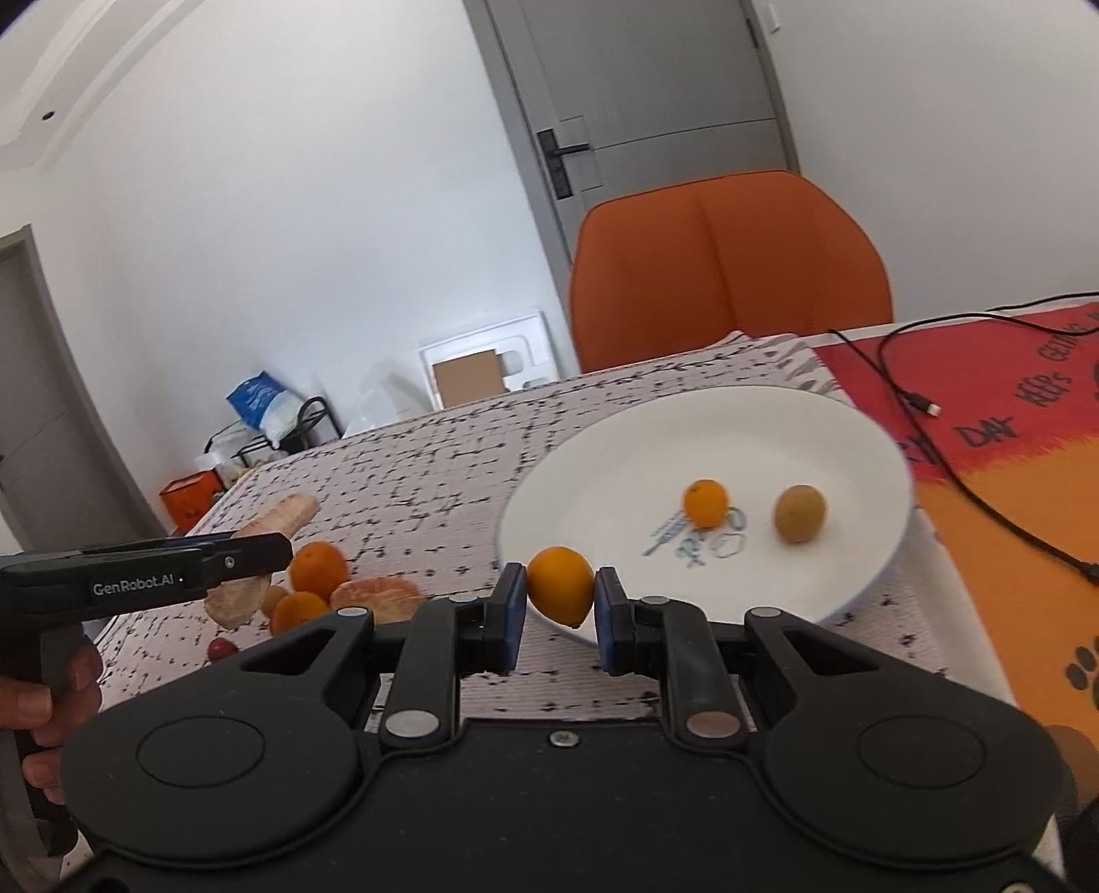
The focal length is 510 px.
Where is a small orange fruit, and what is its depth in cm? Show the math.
Position in the image: (560, 586)
Endpoints: (560, 547), (560, 624)
Apparent size = 624 - 547 = 77 px
Real size: about 2.1 cm
Distance from the camera = focal length * real size / apparent size = 510 * 2.1 / 77 = 13.9 cm
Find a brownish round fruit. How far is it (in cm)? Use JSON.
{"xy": [801, 512], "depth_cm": 22.0}
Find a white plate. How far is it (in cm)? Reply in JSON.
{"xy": [859, 440], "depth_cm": 23.5}
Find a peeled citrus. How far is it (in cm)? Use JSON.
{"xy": [378, 595], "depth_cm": 27.0}
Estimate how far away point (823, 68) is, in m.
0.904
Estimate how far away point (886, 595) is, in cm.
18.7
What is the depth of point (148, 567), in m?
0.133
